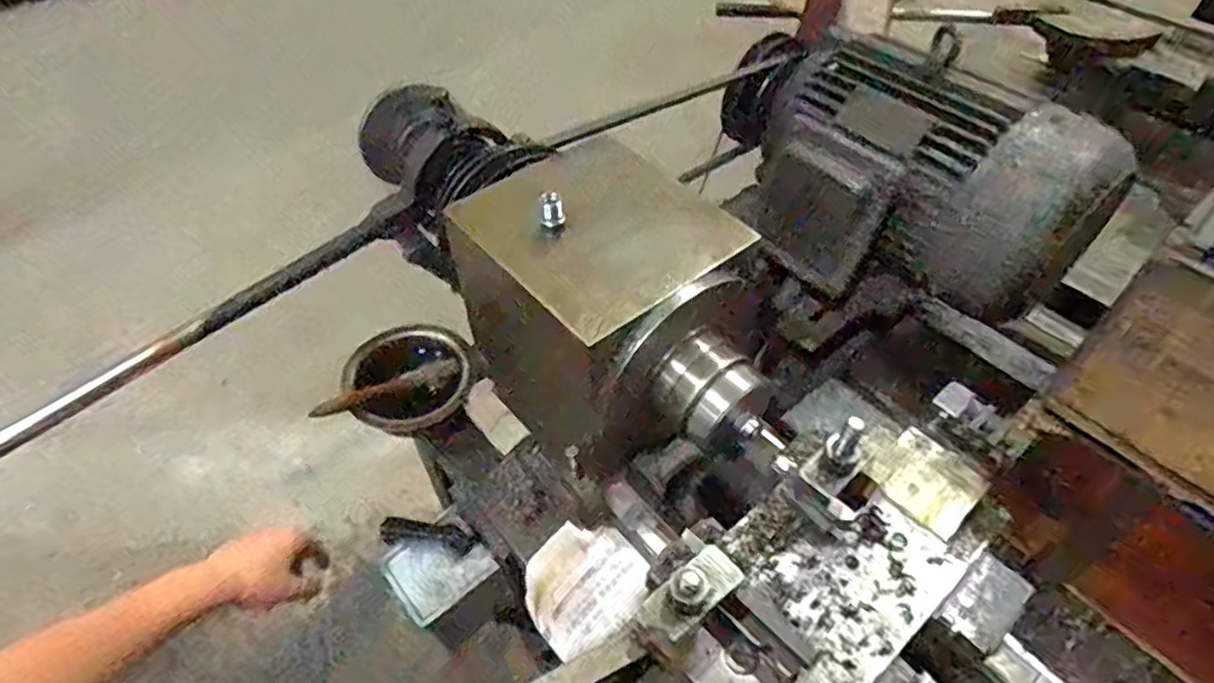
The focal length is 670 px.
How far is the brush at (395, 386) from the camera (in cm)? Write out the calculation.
Opposite edges: (308, 417), (460, 367)
Physical size across the view ≈ 16.3 cm
Size in pixels = sqrt((460 - 308)^2 + (417 - 367)^2) = 160 px
Distance from the camera = focal length * physical size / size in pixels = 670 * 16.3 / 160 = 68.3 cm
